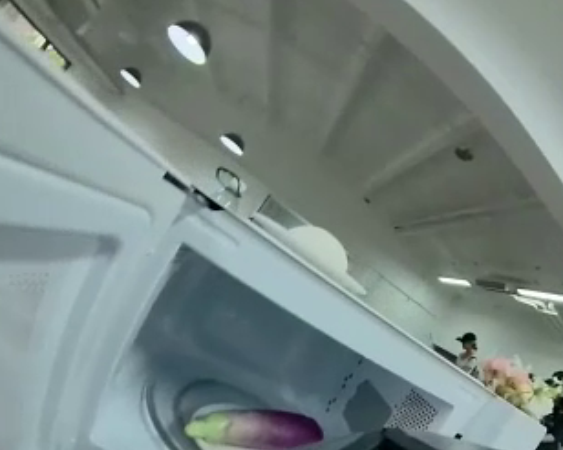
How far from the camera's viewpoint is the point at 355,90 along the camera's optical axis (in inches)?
136.66

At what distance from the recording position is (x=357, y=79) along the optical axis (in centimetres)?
329.6

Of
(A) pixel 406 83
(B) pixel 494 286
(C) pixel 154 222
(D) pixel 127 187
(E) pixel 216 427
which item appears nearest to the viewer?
(D) pixel 127 187

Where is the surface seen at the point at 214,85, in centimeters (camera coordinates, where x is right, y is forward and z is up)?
(-133.2, 534.5, 262.2)

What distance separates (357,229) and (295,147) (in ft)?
6.497

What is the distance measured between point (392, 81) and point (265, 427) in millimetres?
3490

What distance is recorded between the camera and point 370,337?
0.191 meters

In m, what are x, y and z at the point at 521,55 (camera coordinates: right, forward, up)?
(1.140, 1.037, 0.994)

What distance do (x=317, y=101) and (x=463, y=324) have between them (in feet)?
16.269

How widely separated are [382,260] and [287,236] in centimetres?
541.0

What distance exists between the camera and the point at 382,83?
3050 millimetres

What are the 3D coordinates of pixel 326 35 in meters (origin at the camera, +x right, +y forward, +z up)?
(0.377, 3.040, 2.211)

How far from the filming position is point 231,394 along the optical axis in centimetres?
35.1

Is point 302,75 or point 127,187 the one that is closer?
point 127,187

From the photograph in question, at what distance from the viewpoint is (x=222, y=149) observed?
5305mm

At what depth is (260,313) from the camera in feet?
1.438

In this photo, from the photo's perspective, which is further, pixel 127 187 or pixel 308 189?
pixel 308 189

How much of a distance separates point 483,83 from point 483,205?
2.894 metres

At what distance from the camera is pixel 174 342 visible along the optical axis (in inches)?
15.74

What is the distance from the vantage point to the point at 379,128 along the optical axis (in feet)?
12.309

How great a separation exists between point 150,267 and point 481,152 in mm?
3478

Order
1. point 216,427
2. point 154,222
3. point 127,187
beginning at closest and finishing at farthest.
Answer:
point 127,187
point 154,222
point 216,427

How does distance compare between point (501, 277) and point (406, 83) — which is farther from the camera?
point (501, 277)
